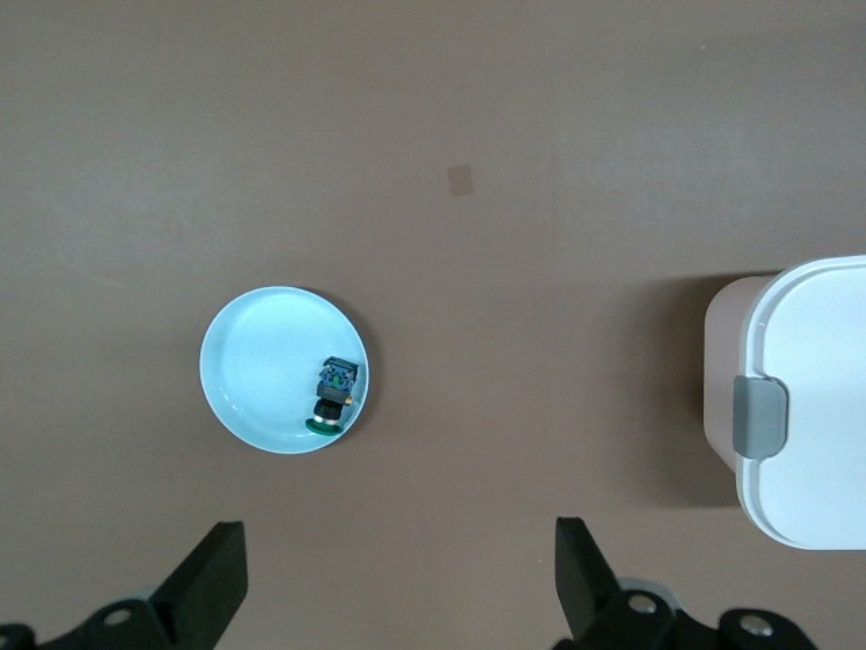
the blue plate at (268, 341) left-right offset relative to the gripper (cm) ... 18 left
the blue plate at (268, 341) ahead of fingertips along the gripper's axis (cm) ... 41
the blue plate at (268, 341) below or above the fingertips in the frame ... above
